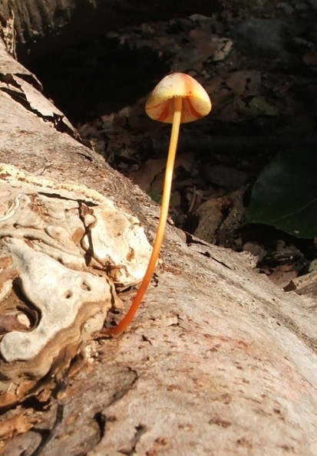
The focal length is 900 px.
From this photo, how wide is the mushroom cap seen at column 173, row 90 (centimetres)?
1.8 centimetres
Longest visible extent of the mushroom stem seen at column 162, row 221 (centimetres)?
6.5 centimetres
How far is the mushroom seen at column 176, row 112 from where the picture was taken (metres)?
0.257 metres
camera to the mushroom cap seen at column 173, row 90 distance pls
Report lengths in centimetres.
24.4 centimetres
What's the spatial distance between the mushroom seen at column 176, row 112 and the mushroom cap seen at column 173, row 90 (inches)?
0.5 inches
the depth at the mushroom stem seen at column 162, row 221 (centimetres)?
24.4 centimetres
